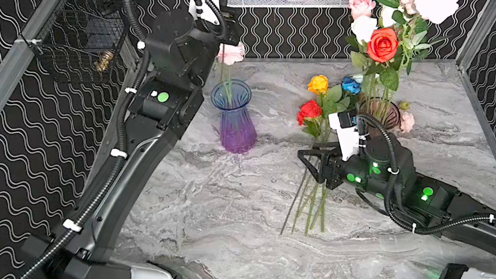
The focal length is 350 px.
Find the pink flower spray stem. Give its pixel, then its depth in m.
(389, 30), 0.635 m
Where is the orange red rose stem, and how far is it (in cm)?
(383, 44), 63.6 cm
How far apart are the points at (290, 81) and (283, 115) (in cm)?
14.4
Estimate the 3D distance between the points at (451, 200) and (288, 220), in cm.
44.4
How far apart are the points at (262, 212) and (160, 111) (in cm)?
51.1
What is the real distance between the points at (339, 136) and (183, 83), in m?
0.304
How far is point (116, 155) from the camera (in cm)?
44.5
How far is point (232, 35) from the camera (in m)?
0.584
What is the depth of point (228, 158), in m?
0.985
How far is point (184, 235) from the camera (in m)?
0.855
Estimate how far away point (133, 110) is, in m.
0.478
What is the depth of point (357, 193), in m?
0.656
